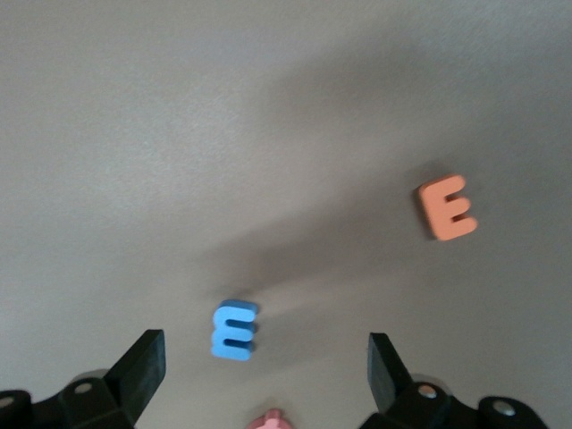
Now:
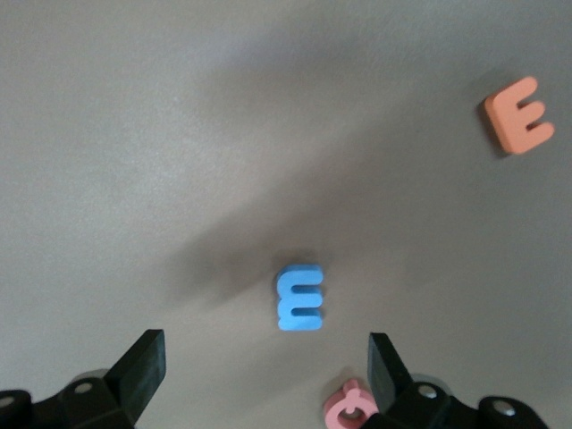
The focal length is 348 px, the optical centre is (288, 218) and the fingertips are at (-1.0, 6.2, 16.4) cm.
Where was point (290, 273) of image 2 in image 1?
[227, 308]
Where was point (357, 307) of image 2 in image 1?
[284, 347]
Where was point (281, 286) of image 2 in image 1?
[217, 317]
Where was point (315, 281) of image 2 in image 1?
[248, 319]
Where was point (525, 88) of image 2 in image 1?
[454, 184]
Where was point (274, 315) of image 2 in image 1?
[208, 341]
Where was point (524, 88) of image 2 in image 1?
[453, 185]
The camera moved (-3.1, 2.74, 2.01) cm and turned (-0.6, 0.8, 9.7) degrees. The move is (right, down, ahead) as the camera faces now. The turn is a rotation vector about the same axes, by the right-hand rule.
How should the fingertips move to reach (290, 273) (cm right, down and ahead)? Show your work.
Match in image 1: (227, 308)
Lens distortion: small
With the camera's turn undone = (227, 308) rotated by (0.6, -0.8, -9.7) degrees = (238, 314)
Shift in x = 238 − 290 = -52 px
Pixels from centre = 238 − 288 = -50 px
Depth = (focal length × move right − pixels from centre × move ahead) / shift = (348 × (-3.1) − (-50) × 2.01) / (-52) = (-1078.8 − (-100.5)) / (-52) = -978.3 / (-52) = 18.8 cm
Right of the camera = (x − centre x) × depth / focal length = (290 − 288) × 18.8 / 348 = 0.1 cm
Down from the camera = (y − centre y) × depth / focal length = (273 − 218) × 18.8 / 348 = 3.0 cm
Offset = (right, down, depth) − fingertips = (0.1, 3.0, 18.8) − (-1.0, 6.2, 16.4) = (1.1, -3.2, 2.4) cm
Would closing now pinch that exact spot? no
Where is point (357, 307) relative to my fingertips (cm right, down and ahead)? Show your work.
Match in image 1: (284, 347)
Lens distortion: small
With the camera's turn undone = (284, 347) rotated by (0.6, -0.8, -9.7) degrees = (301, 342)
Shift in x = 301 − 357 = -56 px
Pixels from centre = 301 − 288 = 13 px
Depth = (focal length × move right − pixels from centre × move ahead) / shift = (348 × (-3.1) − 13 × 2.01) / (-56) = (-1078.8 − 26.13) / (-56) = -1104.93 / (-56) = 19.7 cm
Right of the camera = (x − centre x) × depth / focal length = (357 − 288) × 19.7 / 348 = 3.9 cm
Down from the camera = (y − centre y) × depth / focal length = (307 − 218) × 19.7 / 348 = 5.0 cm
Offset = (right, down, depth) − fingertips = (3.9, 5.0, 19.7) − (-1.0, 6.2, 16.4) = (4.9, -1.2, 3.3) cm
Would closing now pinch that exact spot? no
